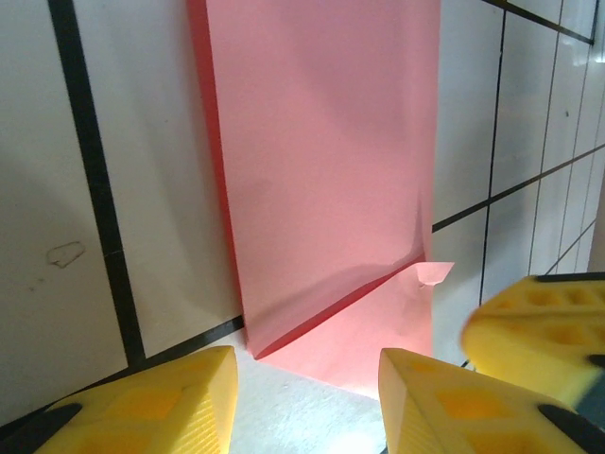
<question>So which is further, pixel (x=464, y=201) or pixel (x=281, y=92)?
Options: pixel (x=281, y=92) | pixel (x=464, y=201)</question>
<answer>pixel (x=464, y=201)</answer>
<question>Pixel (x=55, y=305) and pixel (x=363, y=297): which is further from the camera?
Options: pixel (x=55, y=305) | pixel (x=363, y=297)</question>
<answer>pixel (x=363, y=297)</answer>
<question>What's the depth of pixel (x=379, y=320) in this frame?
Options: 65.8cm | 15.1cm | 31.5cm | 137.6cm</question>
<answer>15.1cm</answer>
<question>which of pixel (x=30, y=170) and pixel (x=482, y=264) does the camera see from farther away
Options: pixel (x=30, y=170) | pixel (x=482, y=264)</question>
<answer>pixel (x=482, y=264)</answer>
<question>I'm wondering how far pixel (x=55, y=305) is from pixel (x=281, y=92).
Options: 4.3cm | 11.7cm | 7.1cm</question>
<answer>7.1cm</answer>
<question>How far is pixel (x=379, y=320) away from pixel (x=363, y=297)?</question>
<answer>1.7cm</answer>
